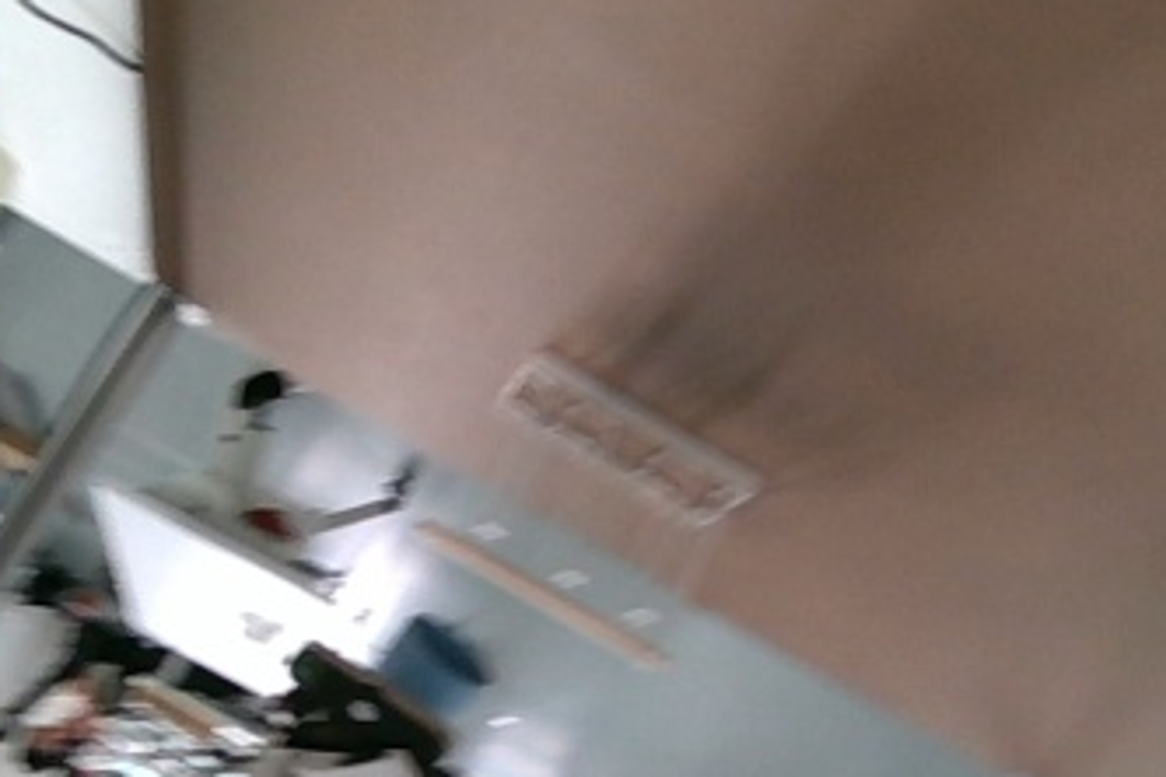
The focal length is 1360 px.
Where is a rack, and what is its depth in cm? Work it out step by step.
Pixel: (628, 432)
Endpoints: (516, 374), (733, 509)
Size in pixels = sqrt((733 - 516)^2 + (509 - 374)^2) = 256 px
Actual size: about 23.7 cm
Depth = focal length * actual size / size in pixels = 1360 * 23.7 / 256 = 125.9 cm
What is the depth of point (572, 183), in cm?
92.6
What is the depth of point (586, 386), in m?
1.18
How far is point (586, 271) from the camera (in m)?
1.02
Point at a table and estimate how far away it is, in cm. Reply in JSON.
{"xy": [919, 162], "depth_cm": 75.7}
